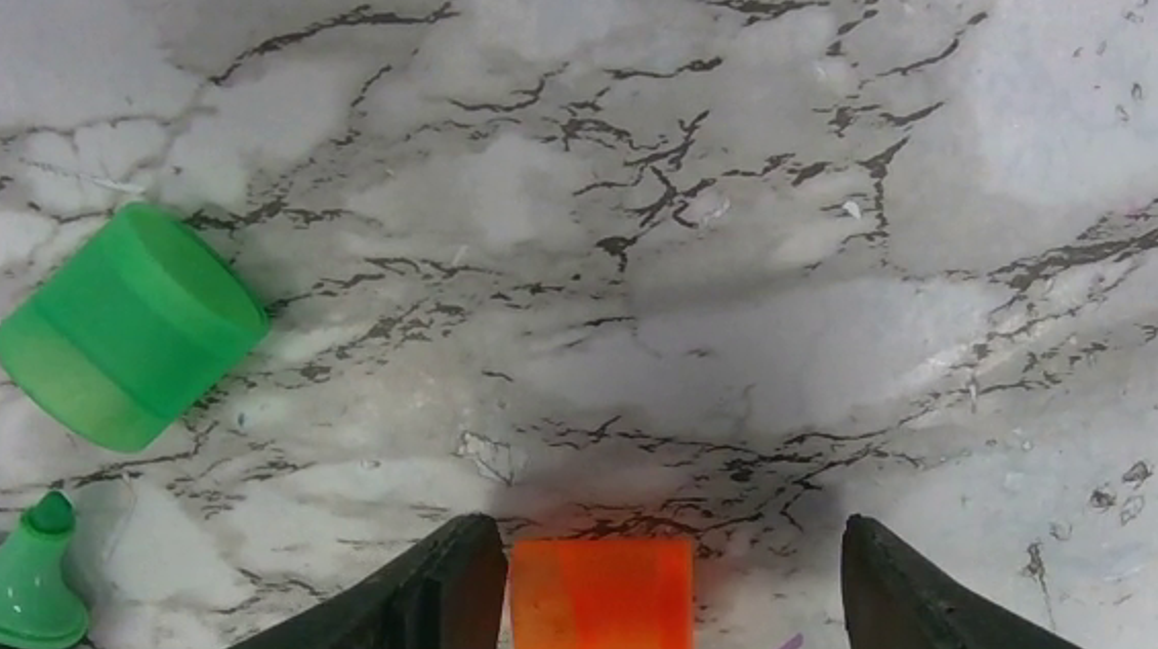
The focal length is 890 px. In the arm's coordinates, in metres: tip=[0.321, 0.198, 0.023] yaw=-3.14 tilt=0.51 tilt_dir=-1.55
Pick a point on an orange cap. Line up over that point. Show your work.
Orange cap: pixel (601, 592)
Spot straight below the gripper: (669, 531)
Error right in the image: about -0.012 m
Error up in the image: about -0.009 m
Image right, in the arm's axes = (cos(yaw), sin(yaw)) = (cos(-3.14), sin(-3.14)) = (-1.000, -0.002)
Image up, in the arm's axes = (-sin(yaw), cos(yaw)) = (0.002, -1.000)
Move = error right * image right + error up * image up = -0.012 * (-1.000, -0.002) + (-0.009) * (0.002, -1.000) = (0.012, 0.009) m
New position = tip + move = (0.321, 0.198) + (0.012, 0.009) = (0.333, 0.207) m
Length of the move = sqrt(0.012^2 + 0.009^2) = 0.015 m
Already lined up (within 0.02 m)? 0.015 < 0.02, so yes
